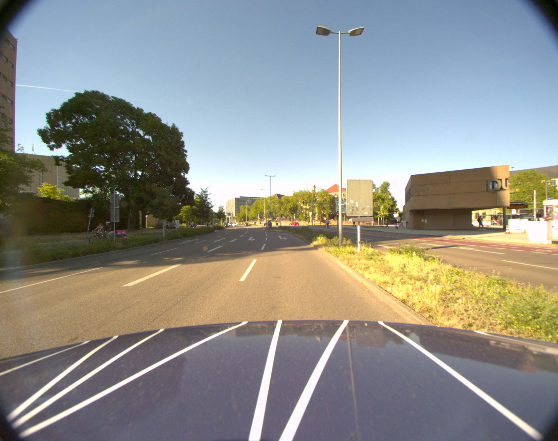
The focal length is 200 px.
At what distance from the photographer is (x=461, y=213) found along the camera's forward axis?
27064 mm

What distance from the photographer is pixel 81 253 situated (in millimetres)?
10177

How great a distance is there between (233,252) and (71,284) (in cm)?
665

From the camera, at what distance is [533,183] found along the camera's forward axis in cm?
7168

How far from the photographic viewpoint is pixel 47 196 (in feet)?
154

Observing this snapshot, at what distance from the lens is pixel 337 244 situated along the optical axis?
10727mm

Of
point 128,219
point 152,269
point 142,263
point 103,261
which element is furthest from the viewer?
point 128,219

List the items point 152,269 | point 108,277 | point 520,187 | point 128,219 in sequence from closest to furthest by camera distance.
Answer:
1. point 108,277
2. point 152,269
3. point 128,219
4. point 520,187

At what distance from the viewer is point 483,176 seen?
23.1 m

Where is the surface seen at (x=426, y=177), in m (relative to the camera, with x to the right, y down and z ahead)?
(19.25, -5.86, 25.72)

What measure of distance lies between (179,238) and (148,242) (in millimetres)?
5291

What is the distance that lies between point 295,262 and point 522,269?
7.59 metres

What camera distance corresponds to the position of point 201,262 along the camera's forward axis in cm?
866

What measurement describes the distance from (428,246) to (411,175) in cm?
1841

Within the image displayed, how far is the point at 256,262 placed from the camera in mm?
8319

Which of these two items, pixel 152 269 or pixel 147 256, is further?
pixel 147 256

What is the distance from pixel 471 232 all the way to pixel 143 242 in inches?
1330

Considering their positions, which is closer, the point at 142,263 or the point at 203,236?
the point at 142,263

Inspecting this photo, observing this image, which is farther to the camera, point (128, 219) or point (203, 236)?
point (128, 219)

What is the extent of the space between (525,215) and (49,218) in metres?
90.5

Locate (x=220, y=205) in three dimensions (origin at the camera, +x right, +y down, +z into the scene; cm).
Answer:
(-1492, -430, 4949)

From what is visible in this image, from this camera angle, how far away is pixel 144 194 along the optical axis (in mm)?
24827

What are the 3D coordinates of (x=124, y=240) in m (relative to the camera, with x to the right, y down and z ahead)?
(-11.71, 1.31, 14.71)
